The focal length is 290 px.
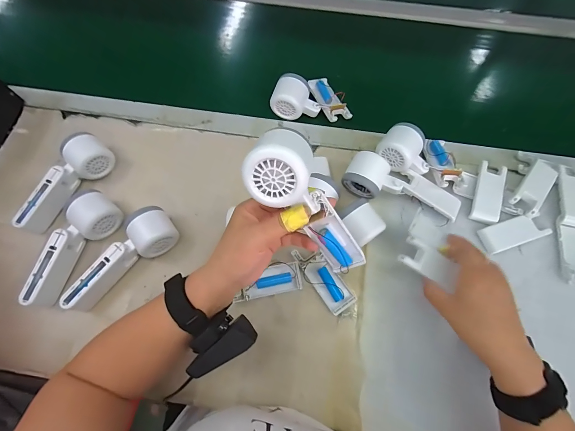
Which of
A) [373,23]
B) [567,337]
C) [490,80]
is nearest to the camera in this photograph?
[567,337]

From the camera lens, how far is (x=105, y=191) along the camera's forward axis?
0.472 m

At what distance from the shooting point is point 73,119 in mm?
514

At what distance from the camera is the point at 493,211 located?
1.429 feet

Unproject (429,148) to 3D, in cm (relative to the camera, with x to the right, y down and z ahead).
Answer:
(23.1, -10.9, 47.9)

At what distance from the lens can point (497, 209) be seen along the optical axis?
0.435m

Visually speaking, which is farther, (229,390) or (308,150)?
(229,390)

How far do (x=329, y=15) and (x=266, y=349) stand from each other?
2.134 ft

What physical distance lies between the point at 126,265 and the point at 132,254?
0.022 m

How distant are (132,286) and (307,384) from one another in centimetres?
28.2

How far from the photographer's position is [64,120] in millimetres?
512

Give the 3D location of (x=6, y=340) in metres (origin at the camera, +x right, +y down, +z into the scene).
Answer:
(-0.366, 0.162, 0.383)

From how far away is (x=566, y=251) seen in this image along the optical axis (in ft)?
1.378

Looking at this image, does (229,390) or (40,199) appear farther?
(40,199)

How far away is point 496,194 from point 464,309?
0.214 m

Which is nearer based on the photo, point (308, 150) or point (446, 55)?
point (308, 150)

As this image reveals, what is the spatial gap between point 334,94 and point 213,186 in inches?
10.47

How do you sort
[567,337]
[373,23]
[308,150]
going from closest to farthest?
[308,150] < [567,337] < [373,23]

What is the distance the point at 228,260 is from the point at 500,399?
1.008 feet

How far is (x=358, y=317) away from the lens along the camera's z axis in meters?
0.407

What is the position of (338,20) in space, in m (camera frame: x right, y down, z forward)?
(0.106, -0.407, 0.614)

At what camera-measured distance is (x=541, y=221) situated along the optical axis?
43.3cm

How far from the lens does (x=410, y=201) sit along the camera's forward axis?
1.502ft
